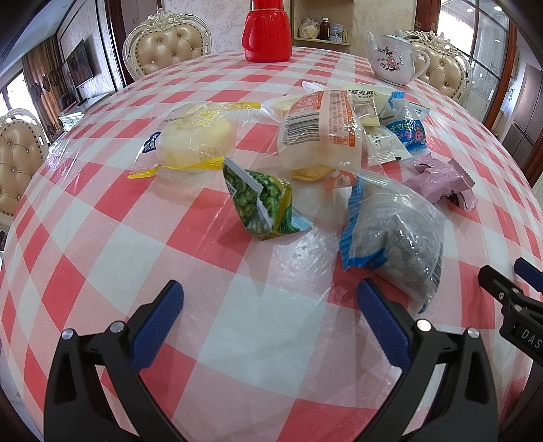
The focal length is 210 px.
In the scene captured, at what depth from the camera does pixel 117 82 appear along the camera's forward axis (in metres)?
1.604

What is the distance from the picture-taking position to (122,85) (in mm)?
1638

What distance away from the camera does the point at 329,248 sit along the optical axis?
5.13 inches

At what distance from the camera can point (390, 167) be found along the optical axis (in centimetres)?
18.1

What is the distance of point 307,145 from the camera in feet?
0.402

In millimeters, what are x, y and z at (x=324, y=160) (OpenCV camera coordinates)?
(34, -39, 124)

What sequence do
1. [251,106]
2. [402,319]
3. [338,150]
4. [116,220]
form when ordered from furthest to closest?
[251,106] > [116,220] > [338,150] > [402,319]

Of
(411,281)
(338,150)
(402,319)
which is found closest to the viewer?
(402,319)

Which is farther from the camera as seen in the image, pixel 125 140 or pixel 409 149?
pixel 125 140

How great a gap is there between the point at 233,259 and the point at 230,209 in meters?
0.041

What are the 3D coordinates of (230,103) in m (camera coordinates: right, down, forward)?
(-0.038, -0.112, 0.172)

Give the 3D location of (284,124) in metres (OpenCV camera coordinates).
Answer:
(0.010, -0.071, 0.139)

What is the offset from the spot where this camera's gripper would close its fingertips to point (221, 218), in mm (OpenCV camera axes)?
(-34, -39, 15)

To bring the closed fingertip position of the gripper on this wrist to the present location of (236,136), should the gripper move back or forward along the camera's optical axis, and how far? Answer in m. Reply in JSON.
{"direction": "forward", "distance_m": 0.076}

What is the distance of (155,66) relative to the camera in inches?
29.97

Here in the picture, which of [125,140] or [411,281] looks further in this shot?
[125,140]

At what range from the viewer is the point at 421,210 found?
100 millimetres

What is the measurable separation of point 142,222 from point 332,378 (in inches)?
6.61

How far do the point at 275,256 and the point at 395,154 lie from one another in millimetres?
156

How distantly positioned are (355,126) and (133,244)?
0.175 m

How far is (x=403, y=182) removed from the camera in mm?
168

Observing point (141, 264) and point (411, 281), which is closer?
point (411, 281)

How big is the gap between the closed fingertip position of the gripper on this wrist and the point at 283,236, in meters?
0.028

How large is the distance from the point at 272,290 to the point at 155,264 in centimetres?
7.9

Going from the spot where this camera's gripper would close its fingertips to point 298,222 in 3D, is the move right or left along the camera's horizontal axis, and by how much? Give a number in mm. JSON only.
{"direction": "right", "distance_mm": 19}

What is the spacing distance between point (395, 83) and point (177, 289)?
62.7 cm

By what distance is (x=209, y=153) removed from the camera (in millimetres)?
143
